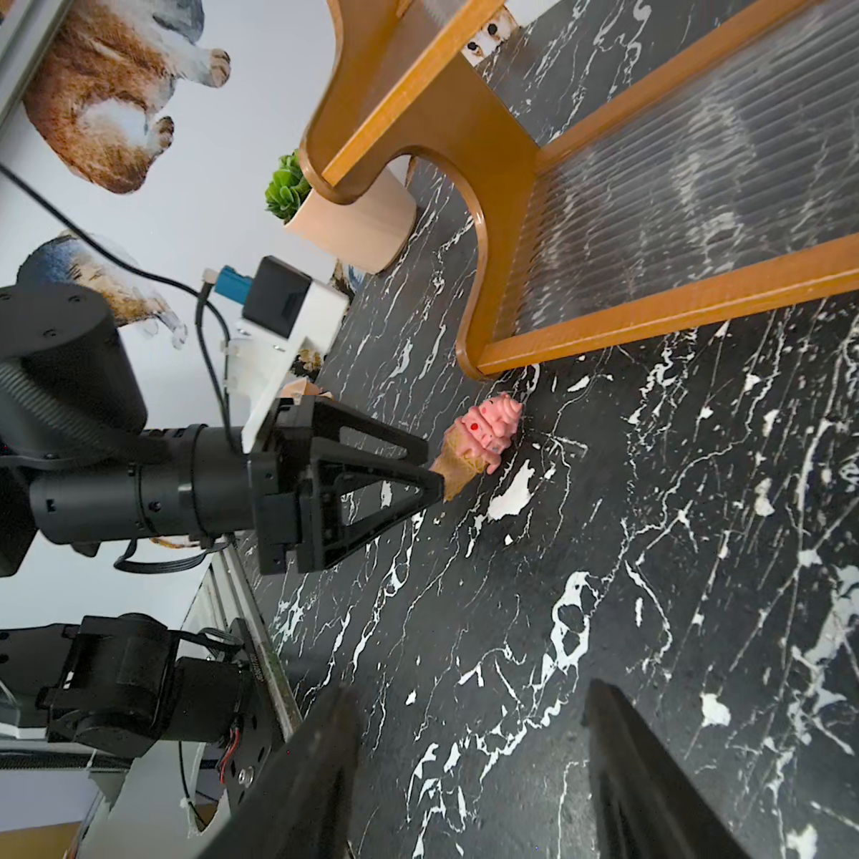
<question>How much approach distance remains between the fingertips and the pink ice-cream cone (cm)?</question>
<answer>Moving straight along its axis, the tool tip reaches the level of the pink ice-cream cone after 19.9 cm.</answer>
